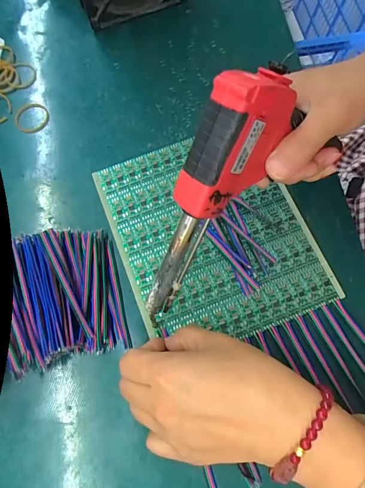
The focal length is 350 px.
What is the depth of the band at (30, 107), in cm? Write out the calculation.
Edge pixels: (14, 118), (49, 118)
Real span ≈ 3.6 cm
Span in the image = 49 − 14 = 35 px
Distance from the camera = focal length × real span ÷ span in the image = 350 × 3.6 ÷ 35 = 36.0 cm
